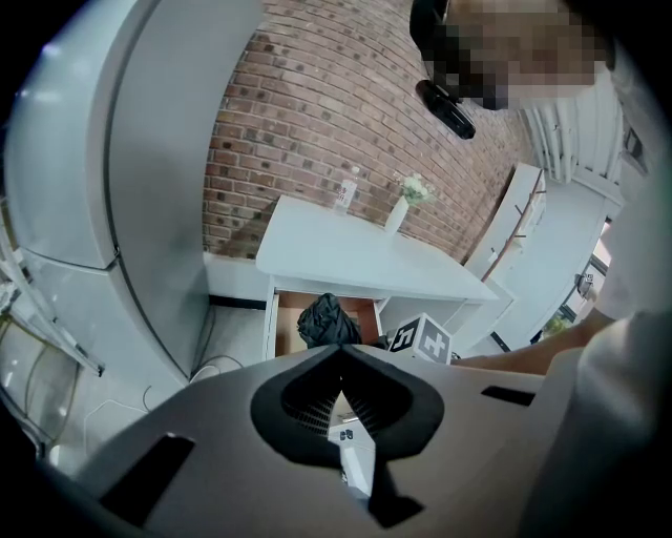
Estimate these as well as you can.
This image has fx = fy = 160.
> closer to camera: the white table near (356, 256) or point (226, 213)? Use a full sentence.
Measured from the camera, the closer of the white table near (356, 256) and point (226, 213) is the white table near (356, 256).
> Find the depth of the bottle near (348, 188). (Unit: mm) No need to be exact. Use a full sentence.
The estimated depth of the bottle near (348, 188) from the camera is 631 mm.
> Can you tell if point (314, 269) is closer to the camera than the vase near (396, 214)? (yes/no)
Yes.
